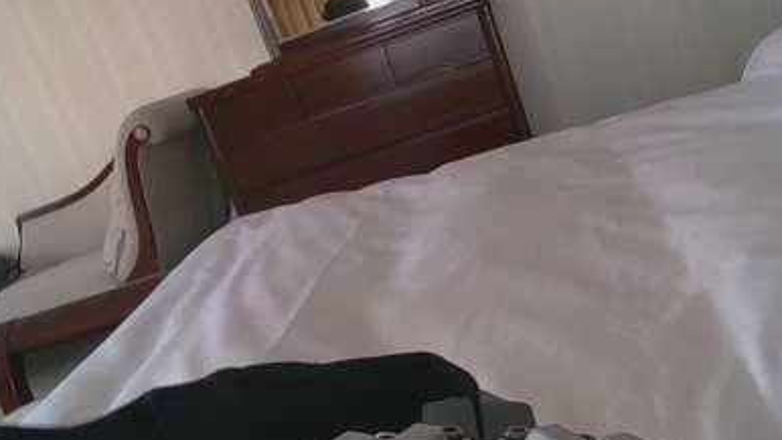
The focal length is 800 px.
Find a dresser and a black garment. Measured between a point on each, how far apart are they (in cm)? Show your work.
Dresser: at (406, 94), depth ~ 287.0 cm
Black garment: at (337, 9), depth ~ 324.2 cm
Difference in the image plane ~ 50.8 cm
Depth difference = 324.2 - 287.0 = 37.2 cm
Straight-line distance = sqrt(difference in the image plane**2 + depth difference**2) = sqrt(50.8**2 + 37.2**2) = 63.0 cm
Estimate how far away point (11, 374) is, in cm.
156.1
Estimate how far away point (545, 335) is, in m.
0.603
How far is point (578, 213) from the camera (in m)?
0.859
